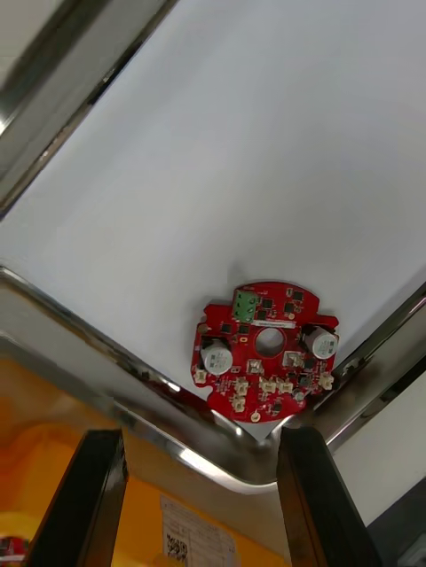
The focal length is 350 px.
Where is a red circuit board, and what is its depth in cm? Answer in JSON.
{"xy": [255, 384], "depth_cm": 21.3}
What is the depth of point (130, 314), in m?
0.198
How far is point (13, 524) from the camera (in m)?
0.152
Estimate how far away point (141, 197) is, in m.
0.180
